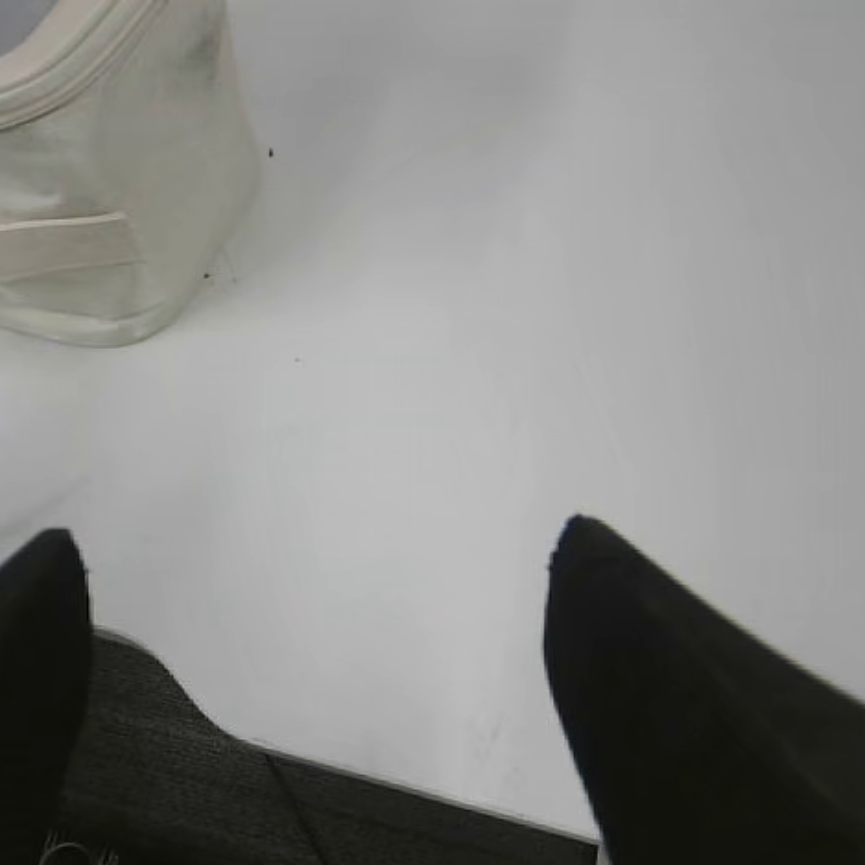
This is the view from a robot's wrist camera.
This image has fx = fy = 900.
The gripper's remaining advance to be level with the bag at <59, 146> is 226 millimeters.
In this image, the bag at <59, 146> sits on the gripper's left.
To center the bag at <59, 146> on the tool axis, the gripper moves 85 millimeters left and 26 millimeters up.
